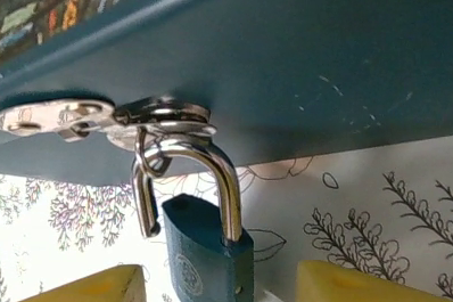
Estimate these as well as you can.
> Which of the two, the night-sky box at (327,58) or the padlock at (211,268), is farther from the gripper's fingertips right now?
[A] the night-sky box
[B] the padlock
A
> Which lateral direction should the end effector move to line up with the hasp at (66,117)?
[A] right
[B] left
B
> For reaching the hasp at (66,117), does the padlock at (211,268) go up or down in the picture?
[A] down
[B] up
B
